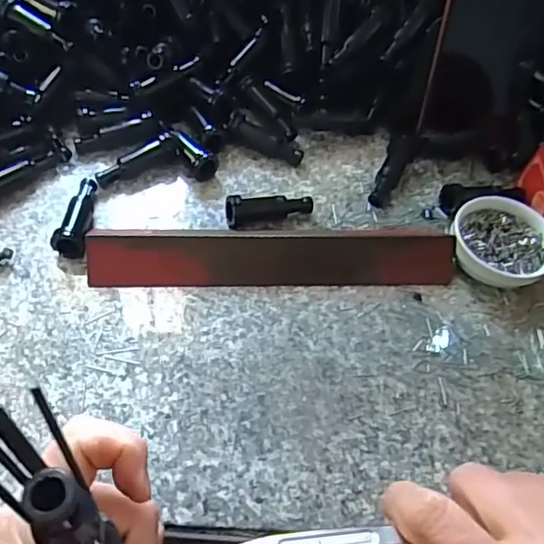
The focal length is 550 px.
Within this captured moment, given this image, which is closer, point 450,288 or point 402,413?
point 402,413

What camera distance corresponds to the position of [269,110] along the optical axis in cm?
48.3

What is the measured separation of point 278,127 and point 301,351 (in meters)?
0.209

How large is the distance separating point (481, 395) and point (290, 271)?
150 millimetres

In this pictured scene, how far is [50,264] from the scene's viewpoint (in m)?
0.380

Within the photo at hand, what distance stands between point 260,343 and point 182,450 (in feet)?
0.292

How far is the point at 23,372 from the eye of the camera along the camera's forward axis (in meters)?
0.332

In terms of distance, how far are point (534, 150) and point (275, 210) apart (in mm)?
227

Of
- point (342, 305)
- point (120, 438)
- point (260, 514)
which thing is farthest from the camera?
point (342, 305)

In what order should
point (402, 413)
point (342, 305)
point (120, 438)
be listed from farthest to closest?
1. point (342, 305)
2. point (402, 413)
3. point (120, 438)

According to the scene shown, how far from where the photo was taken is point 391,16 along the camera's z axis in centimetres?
48.6

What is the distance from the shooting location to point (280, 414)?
343mm

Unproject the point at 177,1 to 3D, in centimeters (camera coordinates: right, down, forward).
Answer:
(-8.1, -22.8, 46.9)

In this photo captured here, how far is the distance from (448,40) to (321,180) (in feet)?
0.547

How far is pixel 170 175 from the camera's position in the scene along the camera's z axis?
448mm

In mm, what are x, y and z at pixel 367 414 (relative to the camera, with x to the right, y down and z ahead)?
(60, 90, 352)

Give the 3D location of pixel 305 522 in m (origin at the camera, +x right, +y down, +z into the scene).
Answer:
(0.018, 0.141, 0.308)

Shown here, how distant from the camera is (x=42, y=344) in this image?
1.129ft

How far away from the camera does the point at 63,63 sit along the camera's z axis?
44.5cm

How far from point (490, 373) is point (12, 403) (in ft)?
1.020

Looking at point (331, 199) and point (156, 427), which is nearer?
point (156, 427)

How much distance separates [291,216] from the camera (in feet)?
1.426
